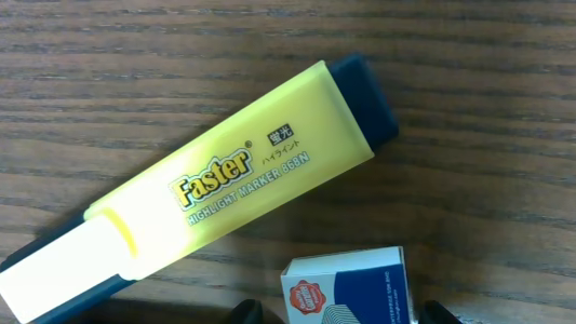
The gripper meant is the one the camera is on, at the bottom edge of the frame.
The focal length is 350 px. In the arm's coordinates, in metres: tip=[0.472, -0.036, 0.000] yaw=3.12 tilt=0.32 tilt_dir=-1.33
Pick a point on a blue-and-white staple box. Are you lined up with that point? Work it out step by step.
Blue-and-white staple box: pixel (348, 314)
Going straight down, the gripper lands at: (334, 318)
Error right in the image ~ 0.005 m
Error up in the image ~ 0.006 m
Image right, in the arm's axes = (cos(yaw), sin(yaw)) = (cos(3.12), sin(3.12)) = (-1.000, 0.022)
Image up, in the arm's axes = (-sin(yaw), cos(yaw)) = (-0.022, -1.000)
Move = error right * image right + error up * image up = 0.005 * (-1.000, 0.022) + 0.006 * (-0.022, -1.000) = (-0.005, -0.006) m
New position = tip + move = (0.472, -0.036) + (-0.005, -0.006) = (0.467, -0.042) m
Length of the move = sqrt((-0.005)**2 + (-0.006)**2) = 0.008 m
Lined up (within 0.02 m)? 0.008 < 0.02, so yes
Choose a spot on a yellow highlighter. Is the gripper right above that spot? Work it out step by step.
Yellow highlighter: pixel (206, 184)
Going straight down, the gripper lands at: (334, 318)
Error right in the image ~ -0.031 m
Error up in the image ~ 0.037 m
Image right, in the arm's axes = (cos(yaw), sin(yaw)) = (cos(3.12), sin(3.12)) = (-1.000, 0.022)
Image up, in the arm's axes = (-sin(yaw), cos(yaw)) = (-0.022, -1.000)
Move = error right * image right + error up * image up = -0.031 * (-1.000, 0.022) + 0.037 * (-0.022, -1.000) = (0.030, -0.038) m
New position = tip + move = (0.472, -0.036) + (0.030, -0.038) = (0.502, -0.074) m
Length of the move = sqrt(0.030**2 + (-0.038)**2) = 0.048 m
Lined up (within 0.02 m)? 0.048 >= 0.02, so no
